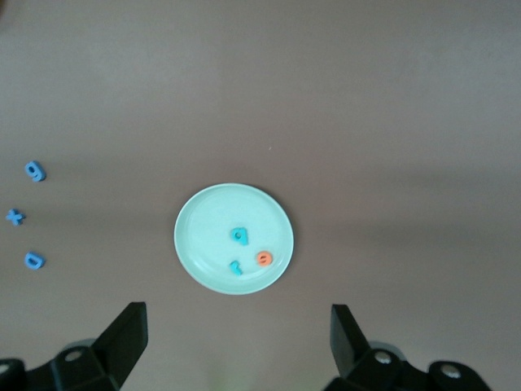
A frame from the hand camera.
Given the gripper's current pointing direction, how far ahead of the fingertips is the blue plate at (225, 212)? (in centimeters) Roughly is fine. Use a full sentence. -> The along-axis distance from the fingertips to the blue plate at (225, 212) works out to 37 cm.
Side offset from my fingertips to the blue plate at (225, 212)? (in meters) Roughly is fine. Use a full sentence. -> The left/right gap between the gripper fingers and the blue plate at (225, 212) measures 0.05 m to the left.
